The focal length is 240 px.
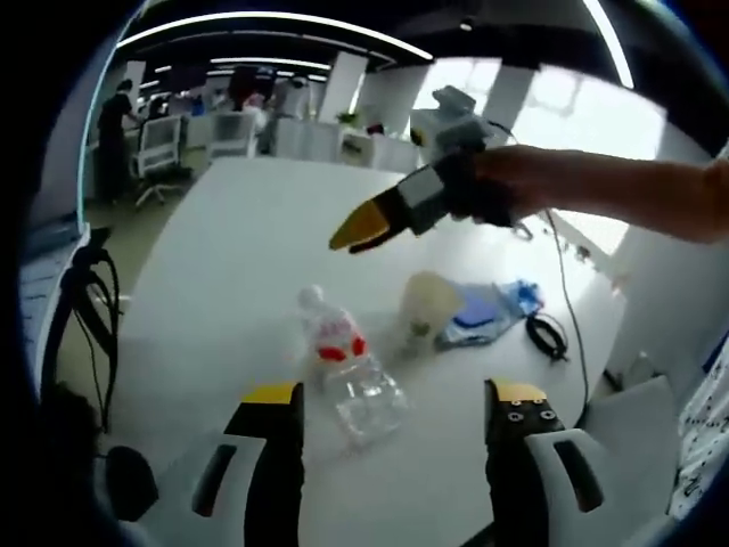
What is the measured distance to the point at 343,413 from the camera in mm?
206

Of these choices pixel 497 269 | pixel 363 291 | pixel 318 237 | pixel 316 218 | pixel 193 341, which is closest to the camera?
pixel 193 341

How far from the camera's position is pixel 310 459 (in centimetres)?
15.9

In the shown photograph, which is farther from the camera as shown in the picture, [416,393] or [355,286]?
[355,286]

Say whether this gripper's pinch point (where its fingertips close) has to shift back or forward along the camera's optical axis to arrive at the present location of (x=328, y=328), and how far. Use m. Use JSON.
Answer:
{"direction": "forward", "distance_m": 0.092}

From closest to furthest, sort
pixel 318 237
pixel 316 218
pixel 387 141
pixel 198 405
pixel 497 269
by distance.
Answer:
pixel 198 405, pixel 318 237, pixel 316 218, pixel 497 269, pixel 387 141

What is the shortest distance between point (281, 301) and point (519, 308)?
420mm

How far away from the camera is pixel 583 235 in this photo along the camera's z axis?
5.890 ft

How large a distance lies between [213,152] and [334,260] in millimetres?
2289

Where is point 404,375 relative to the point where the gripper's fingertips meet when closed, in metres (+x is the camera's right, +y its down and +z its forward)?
(0.023, 0.059, 0.140)

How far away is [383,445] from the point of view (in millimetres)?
191

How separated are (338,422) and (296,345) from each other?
97 mm

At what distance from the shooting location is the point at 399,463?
17.8 cm

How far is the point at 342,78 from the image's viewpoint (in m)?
3.87

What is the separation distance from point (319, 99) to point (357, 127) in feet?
7.63

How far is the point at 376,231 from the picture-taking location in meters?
0.19

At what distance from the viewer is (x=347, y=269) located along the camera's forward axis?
1.278 ft

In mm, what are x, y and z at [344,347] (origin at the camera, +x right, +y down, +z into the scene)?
(-38, 58, 206)

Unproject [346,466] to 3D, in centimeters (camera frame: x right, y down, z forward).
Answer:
(-3.6, 16.3, 16.4)

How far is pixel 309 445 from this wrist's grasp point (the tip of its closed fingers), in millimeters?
124

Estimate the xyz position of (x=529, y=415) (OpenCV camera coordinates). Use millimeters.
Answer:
(55, 52, 71)

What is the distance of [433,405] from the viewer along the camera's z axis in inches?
9.50

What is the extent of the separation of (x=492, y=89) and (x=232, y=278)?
3721 mm

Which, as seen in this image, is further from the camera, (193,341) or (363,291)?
(363,291)

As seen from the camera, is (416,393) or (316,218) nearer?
(416,393)

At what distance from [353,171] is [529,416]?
3.301 ft

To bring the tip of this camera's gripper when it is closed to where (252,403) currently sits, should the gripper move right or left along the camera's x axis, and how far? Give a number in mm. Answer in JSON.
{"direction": "left", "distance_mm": 50}
